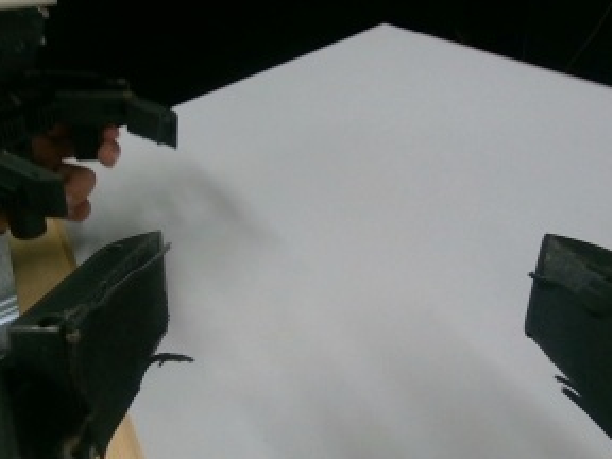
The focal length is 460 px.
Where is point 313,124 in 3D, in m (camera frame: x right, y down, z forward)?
(0.008, -0.109, 0.483)

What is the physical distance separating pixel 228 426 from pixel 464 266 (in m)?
0.177

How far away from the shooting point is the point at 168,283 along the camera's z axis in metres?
0.338

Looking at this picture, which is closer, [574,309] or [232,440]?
[574,309]

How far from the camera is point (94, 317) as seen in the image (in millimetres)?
64

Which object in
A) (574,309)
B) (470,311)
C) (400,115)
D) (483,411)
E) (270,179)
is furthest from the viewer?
(400,115)

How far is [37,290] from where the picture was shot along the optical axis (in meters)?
0.362

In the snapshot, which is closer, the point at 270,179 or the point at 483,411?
the point at 483,411

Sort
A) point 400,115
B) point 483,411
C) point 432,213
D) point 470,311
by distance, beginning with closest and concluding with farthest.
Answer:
point 483,411 < point 470,311 < point 432,213 < point 400,115

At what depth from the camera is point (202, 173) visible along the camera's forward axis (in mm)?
444

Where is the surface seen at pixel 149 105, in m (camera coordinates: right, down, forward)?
(-0.101, -0.081, 0.299)

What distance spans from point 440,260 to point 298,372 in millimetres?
124

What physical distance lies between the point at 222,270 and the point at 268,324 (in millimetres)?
65

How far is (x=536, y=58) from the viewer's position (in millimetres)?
1453

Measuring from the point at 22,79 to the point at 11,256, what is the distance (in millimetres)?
190

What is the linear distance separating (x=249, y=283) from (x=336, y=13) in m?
1.240

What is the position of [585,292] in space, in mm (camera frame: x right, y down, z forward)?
(46, 10, 77)

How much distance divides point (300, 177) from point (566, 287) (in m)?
0.340

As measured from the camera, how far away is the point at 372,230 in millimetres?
345

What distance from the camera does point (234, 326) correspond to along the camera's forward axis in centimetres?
29.7

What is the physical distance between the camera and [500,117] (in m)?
0.437

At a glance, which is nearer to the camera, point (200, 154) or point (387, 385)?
point (387, 385)

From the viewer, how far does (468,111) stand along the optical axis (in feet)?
1.492
